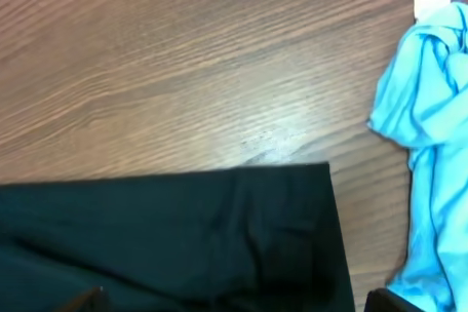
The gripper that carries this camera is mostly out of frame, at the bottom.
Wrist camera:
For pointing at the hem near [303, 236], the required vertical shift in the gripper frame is down.
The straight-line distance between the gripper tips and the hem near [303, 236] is 21 centimeters.
